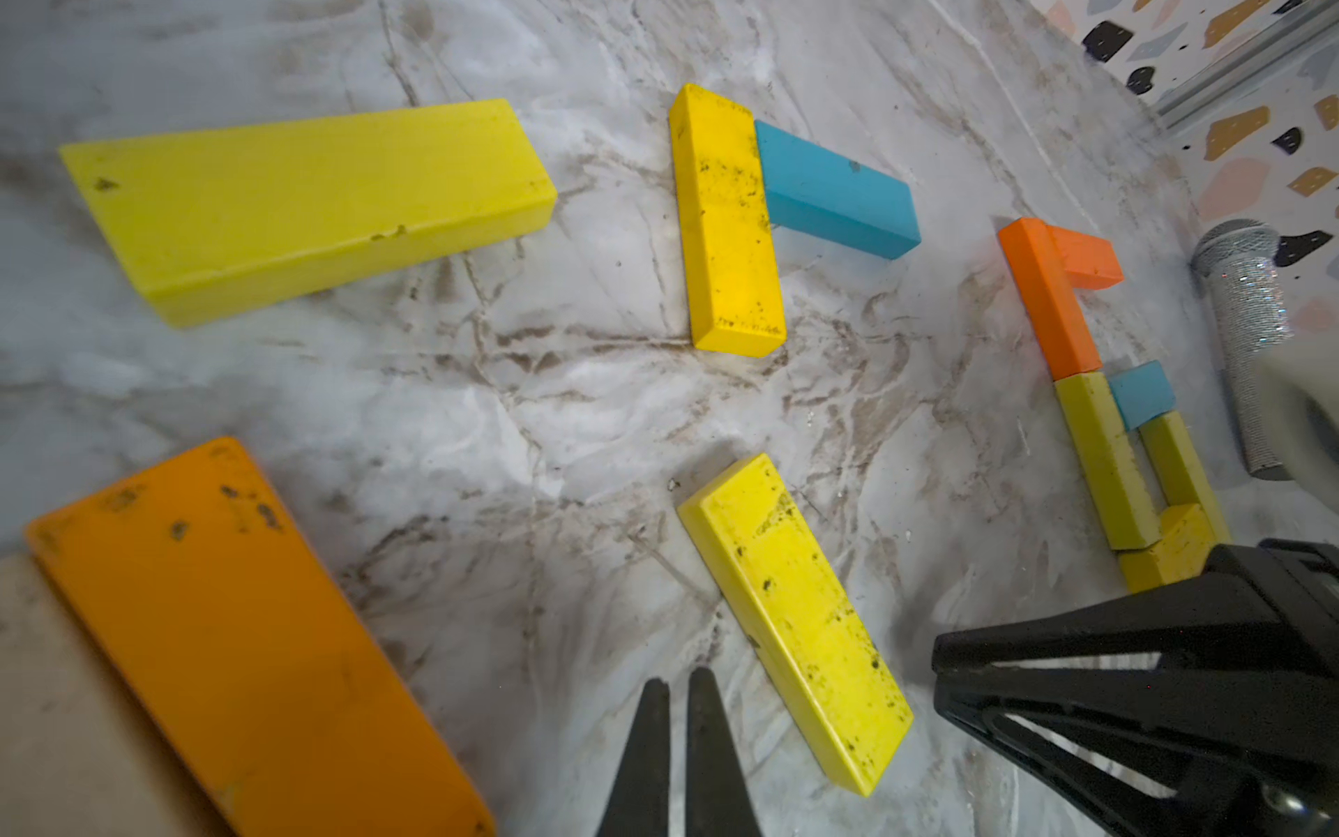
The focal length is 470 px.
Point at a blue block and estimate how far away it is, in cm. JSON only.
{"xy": [830, 199], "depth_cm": 18.7}
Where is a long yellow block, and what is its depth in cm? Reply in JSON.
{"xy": [736, 312], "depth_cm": 14.9}
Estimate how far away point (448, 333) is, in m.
0.122
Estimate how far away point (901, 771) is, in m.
0.153
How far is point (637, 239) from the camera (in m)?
0.156
